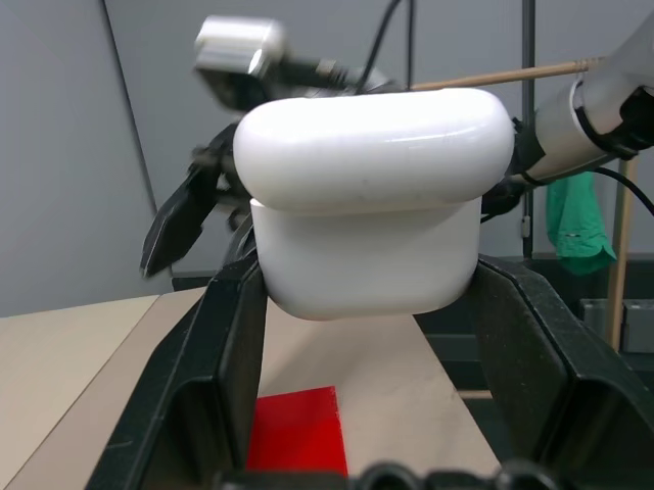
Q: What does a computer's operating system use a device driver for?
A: It uses a device driver to communicate with and control a piece of hardware.
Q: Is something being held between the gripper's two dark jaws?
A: Yes, it is.
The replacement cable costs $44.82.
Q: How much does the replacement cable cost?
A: The replacement cable costs $44.82.
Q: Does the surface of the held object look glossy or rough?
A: Its surface looks smooth and glossy.
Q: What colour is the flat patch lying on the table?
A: Bright red
Q: What's the distance to pixel (340, 464) from the camera position? No need to be exact.
A: 288 mm
Q: What's the depth to the case located at (373, 193)? No need to be exact.
A: 71 mm
